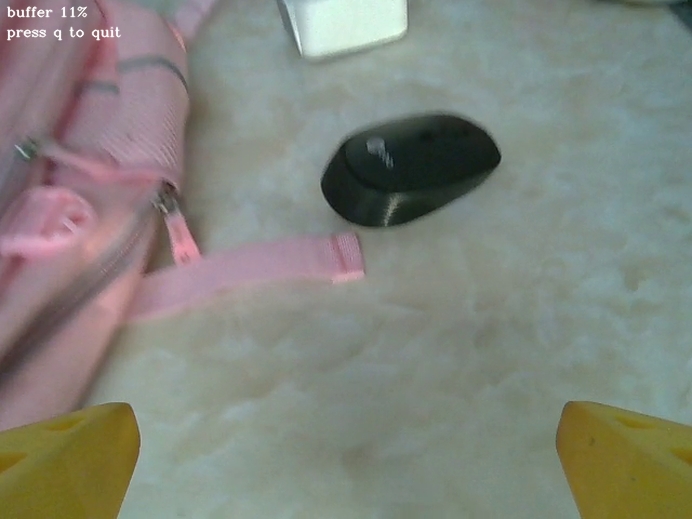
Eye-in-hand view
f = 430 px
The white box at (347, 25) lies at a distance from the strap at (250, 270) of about 197 mm.
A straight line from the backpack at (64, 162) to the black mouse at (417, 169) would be 176 mm long.
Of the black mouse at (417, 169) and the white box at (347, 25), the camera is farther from the white box.
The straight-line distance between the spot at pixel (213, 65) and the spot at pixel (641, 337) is 329 mm.
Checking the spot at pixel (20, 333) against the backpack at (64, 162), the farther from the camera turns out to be the backpack at (64, 162).
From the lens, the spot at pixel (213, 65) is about 327 mm away.
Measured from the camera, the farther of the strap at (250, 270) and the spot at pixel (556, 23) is the spot at pixel (556, 23).
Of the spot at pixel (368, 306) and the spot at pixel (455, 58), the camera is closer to the spot at pixel (368, 306).
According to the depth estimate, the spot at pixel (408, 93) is 284 mm from the camera.
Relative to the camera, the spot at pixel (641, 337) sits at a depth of 179 mm.
